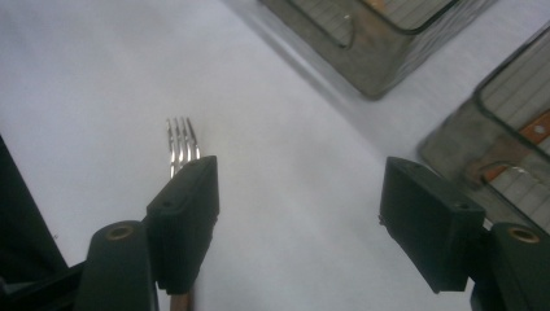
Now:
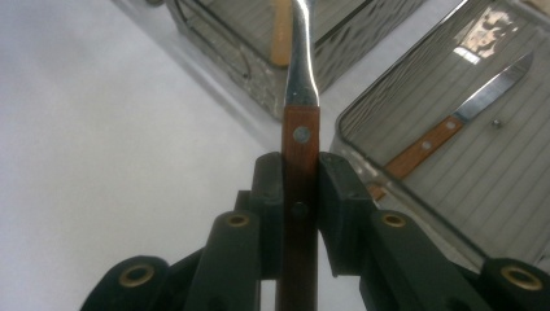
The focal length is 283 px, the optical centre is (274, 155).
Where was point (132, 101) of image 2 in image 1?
[211, 71]
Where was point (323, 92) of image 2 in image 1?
[415, 69]
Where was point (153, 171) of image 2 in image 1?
[235, 143]
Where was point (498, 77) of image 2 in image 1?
out of view
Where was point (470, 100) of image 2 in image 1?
out of view
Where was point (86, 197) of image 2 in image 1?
[166, 166]
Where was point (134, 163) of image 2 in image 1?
[215, 134]
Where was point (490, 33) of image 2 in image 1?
out of view
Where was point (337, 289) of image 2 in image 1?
hidden
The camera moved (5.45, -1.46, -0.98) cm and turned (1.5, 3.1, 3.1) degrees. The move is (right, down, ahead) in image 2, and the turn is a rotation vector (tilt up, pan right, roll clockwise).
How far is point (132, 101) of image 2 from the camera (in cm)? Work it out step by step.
Match in image 1: (211, 71)
Lens distortion: small
Corrected for the turn = (211, 71) rotated by (-1.5, -3.1, -3.1) degrees = (191, 82)
Disparity in x = 191 - 132 = 59 px
Pixels from centre = 191 - 274 = -83 px
Depth = (focal length * move right - pixels from centre * move ahead) / disparity = (283 * 5.45 - (-83) * (-0.98)) / 59 = (1542.35 - 81.34) / 59 = 1461.01 / 59 = 24.8 cm
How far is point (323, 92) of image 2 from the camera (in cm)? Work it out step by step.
Match in image 1: (415, 69)
Lens distortion: small
Corrected for the turn = (415, 69) rotated by (-1.5, -3.1, -3.1) degrees = (391, 72)
Disparity in x = 391 - 323 = 68 px
Pixels from centre = 391 - 274 = 117 px
Depth = (focal length * move right - pixels from centre * move ahead) / disparity = (283 * 5.45 - 117 * (-0.98)) / 68 = (1542.35 - (-114.66)) / 68 = 1657.01 / 68 = 24.4 cm
